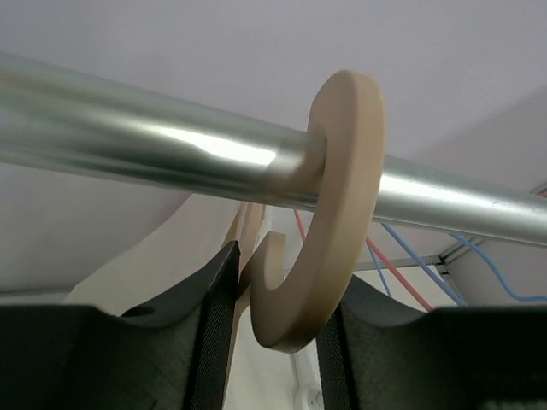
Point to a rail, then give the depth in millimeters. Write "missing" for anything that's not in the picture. <153, 149>, 71 millimetres
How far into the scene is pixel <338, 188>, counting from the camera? ~67 millimetres
